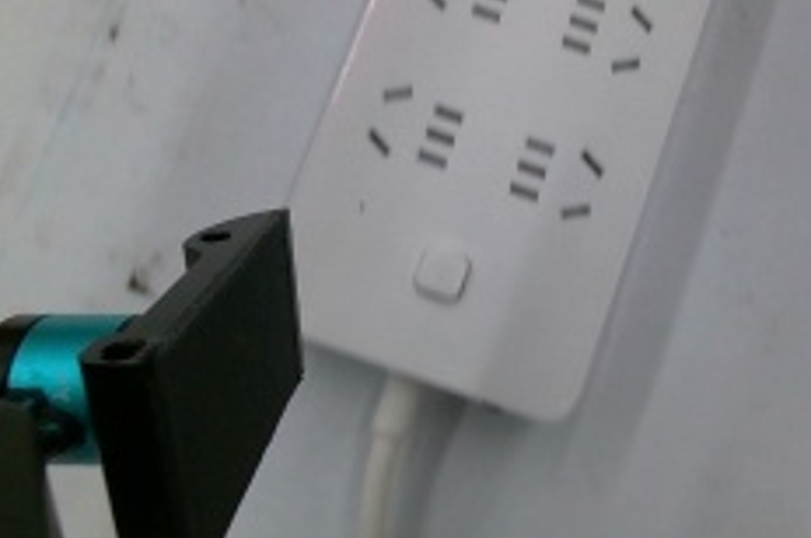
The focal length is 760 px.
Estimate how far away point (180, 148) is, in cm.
22.3
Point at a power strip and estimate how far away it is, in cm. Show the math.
Location: (529, 92)
Edges: (363, 31), (664, 131)
Size in pixels = sqrt((664 - 363)^2 + (131 - 31)^2) = 317 px
Physical size ≈ 8.4 cm
Distance = focal length * physical size / size in pixels = 760 * 8.4 / 317 = 20.1 cm
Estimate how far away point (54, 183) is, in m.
0.22
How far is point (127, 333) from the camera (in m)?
0.07
